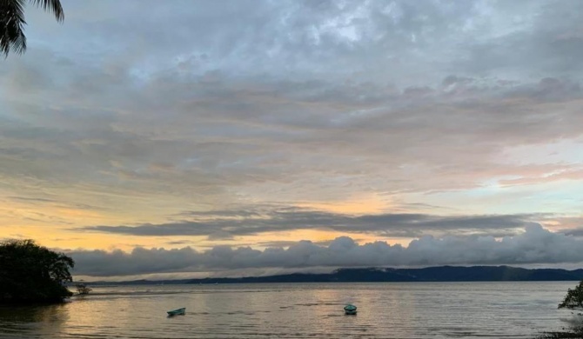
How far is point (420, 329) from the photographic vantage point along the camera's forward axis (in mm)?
63750

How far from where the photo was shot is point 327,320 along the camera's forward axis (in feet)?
260

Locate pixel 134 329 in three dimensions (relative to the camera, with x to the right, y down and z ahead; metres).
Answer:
(-19.75, 20.08, 61.78)

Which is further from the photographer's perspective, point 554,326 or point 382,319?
point 382,319

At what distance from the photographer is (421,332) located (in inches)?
2350

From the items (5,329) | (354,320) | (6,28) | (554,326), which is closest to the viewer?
(6,28)

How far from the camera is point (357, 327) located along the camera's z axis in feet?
221

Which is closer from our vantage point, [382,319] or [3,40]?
[3,40]

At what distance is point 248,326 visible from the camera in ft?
220

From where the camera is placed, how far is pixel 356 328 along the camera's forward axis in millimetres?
66125

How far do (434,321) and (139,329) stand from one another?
141 feet

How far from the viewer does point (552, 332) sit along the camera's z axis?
5322 cm

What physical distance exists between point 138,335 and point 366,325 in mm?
31569

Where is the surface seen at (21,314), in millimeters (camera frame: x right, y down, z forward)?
(-42350, 22710, 77000)

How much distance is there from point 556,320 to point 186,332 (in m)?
54.3

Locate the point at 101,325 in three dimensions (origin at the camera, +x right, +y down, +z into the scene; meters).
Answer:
(-25.30, 20.79, 65.38)

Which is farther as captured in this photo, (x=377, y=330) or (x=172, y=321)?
(x=172, y=321)

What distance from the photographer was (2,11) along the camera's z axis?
25438 mm

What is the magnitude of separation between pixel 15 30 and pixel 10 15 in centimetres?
112

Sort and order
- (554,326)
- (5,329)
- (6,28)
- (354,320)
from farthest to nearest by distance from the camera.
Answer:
(354,320) → (554,326) → (5,329) → (6,28)

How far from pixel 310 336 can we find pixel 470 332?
19.6 meters

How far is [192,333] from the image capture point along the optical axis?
192 feet

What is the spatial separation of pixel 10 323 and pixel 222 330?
26.6 metres
